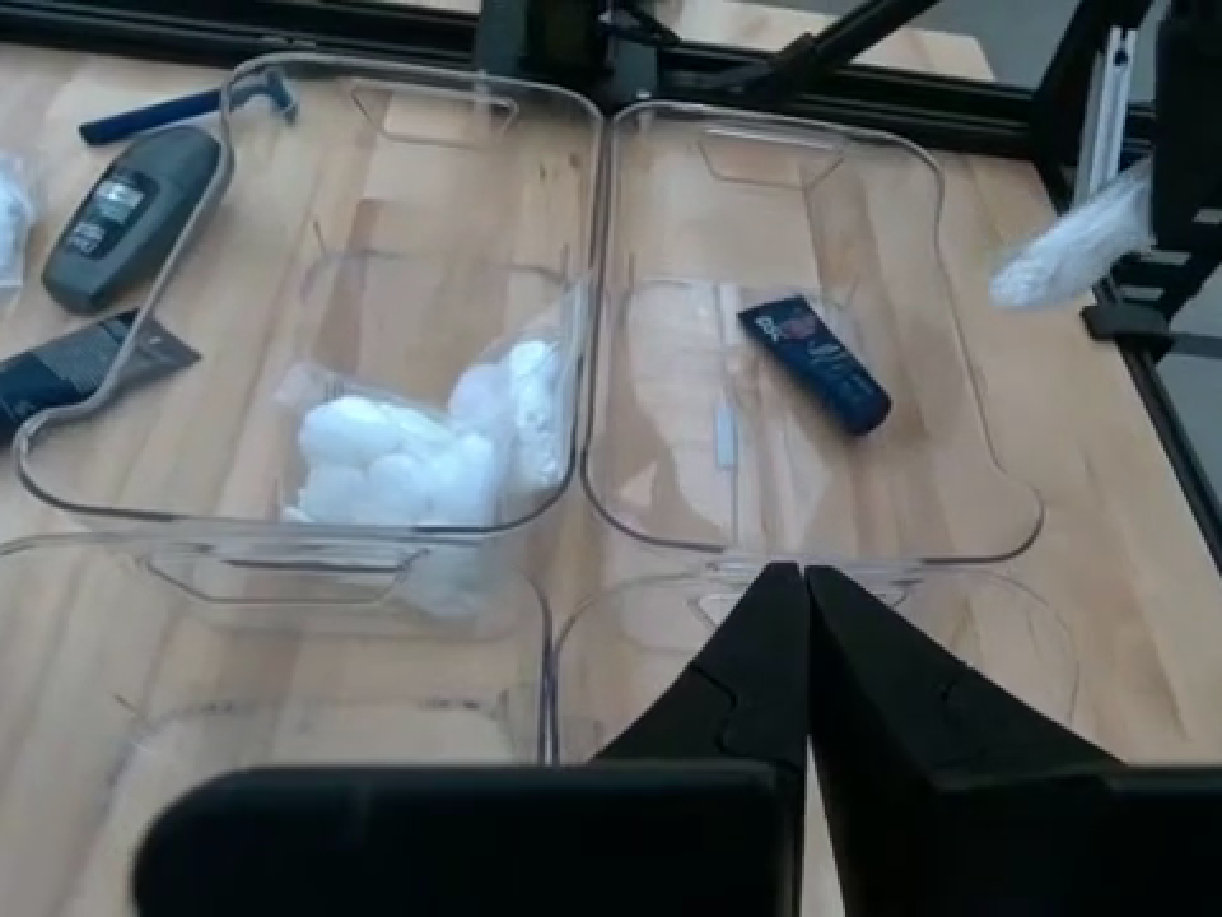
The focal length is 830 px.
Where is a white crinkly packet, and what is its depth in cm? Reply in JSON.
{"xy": [1067, 243], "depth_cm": 32.7}
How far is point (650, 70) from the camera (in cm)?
57.7
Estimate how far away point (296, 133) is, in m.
0.511
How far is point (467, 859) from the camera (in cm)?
3.5
